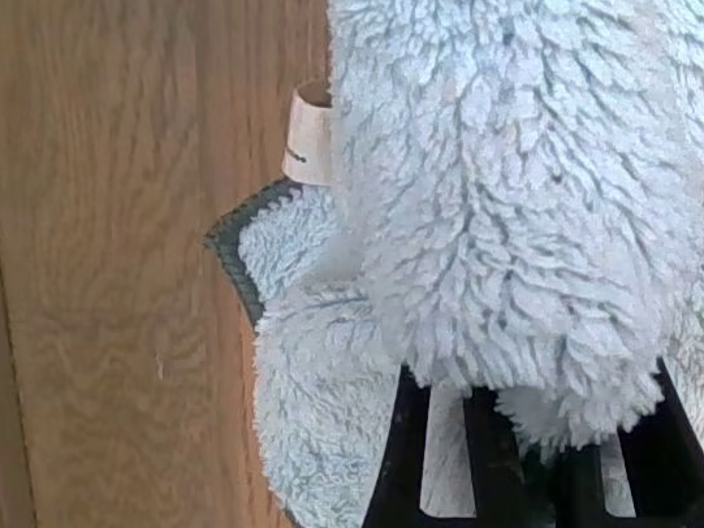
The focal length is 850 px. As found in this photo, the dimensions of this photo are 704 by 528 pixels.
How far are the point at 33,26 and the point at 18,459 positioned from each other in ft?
0.799

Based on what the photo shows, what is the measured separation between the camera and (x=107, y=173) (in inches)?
17.39

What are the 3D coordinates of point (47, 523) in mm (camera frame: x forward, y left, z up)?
(518, 180, -155)

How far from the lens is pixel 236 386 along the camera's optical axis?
0.479 m

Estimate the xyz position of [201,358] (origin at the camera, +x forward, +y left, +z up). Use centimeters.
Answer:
(47.2, 8.1, -5.2)

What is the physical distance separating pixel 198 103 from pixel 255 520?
0.243m

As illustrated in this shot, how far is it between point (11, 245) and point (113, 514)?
0.557 feet

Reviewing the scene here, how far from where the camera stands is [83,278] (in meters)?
0.462

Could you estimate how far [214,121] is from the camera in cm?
42.8

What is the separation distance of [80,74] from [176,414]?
0.615ft

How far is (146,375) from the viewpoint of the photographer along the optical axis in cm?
47.8

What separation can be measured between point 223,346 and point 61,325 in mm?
87

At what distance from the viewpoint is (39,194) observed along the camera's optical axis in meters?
0.448

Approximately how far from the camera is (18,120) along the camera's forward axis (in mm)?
435

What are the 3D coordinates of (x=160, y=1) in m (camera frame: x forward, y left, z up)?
(0.411, 0.087, 0.121)

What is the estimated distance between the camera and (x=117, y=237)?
453mm

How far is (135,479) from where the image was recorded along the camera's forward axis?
50.1cm
